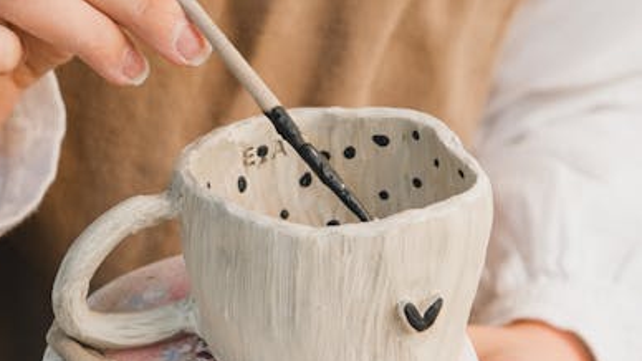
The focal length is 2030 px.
What distance separates the handmade mug @ (308, 259) from the camera?
a) 14 cm
b) 119 cm
c) 28 cm
d) 58 cm
d

